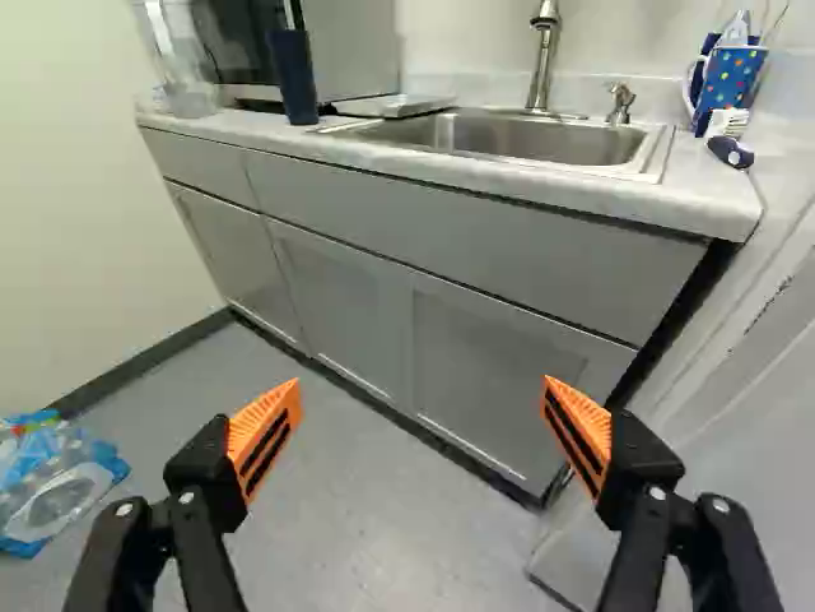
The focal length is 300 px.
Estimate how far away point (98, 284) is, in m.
0.989
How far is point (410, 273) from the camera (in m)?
0.591
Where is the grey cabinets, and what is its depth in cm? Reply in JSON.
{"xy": [339, 287], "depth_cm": 76.7}
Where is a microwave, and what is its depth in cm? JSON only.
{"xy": [339, 56], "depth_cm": 75.9}
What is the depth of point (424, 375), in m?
0.759
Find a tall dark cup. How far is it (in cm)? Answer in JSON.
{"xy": [290, 77], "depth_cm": 61.0}
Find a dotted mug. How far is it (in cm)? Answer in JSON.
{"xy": [734, 77], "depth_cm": 49.6}
